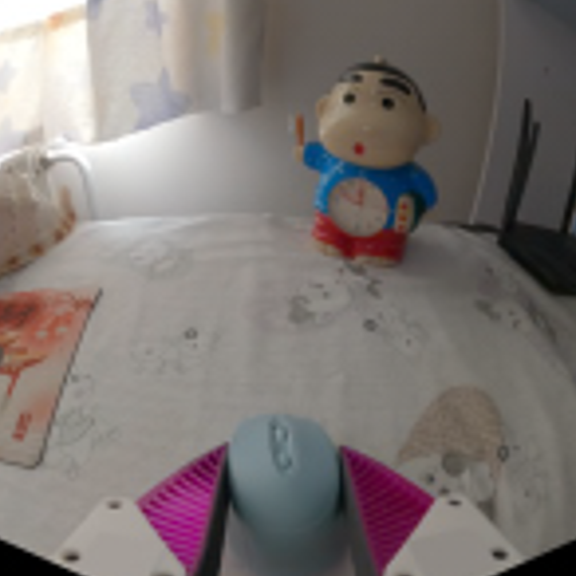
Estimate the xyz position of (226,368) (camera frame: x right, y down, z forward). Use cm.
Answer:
(-4.5, 5.9, 24.8)

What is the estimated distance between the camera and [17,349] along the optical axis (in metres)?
0.244

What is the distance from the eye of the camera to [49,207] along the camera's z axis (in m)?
0.396

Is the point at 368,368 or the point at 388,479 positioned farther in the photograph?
the point at 368,368

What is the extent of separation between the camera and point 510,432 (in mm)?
200

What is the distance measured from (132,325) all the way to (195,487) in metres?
0.207

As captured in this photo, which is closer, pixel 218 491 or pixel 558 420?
pixel 218 491

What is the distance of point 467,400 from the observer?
8.90 inches

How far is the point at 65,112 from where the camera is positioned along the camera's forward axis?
18.99 inches

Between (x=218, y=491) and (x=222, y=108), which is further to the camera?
(x=222, y=108)

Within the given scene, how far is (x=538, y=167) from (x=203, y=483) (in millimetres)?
798

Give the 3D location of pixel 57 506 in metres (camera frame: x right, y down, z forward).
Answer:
(-0.144, 0.131, 0.142)

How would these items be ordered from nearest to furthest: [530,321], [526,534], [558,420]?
[526,534] < [558,420] < [530,321]

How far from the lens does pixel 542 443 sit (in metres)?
0.187

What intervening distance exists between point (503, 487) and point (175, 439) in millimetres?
220

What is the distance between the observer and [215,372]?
0.802 feet

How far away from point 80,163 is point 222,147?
11.90 inches

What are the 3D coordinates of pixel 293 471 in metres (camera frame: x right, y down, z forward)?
(0.002, 0.068, 0.117)

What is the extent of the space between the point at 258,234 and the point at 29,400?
12.26 inches

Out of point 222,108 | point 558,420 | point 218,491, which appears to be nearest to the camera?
point 218,491

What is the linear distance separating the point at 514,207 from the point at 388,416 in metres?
0.383

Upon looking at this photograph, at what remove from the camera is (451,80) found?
51.0 cm

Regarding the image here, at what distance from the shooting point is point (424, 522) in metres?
0.079
